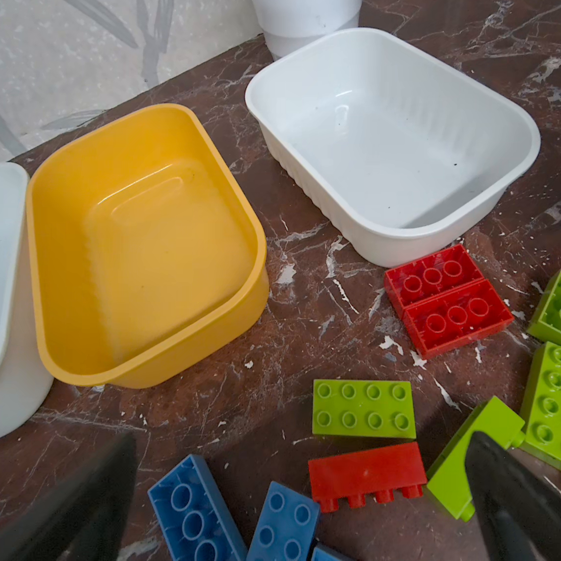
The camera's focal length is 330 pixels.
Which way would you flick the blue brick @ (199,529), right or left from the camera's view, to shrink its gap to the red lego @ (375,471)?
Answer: Right.
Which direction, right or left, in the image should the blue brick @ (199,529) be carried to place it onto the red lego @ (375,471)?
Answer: Right.
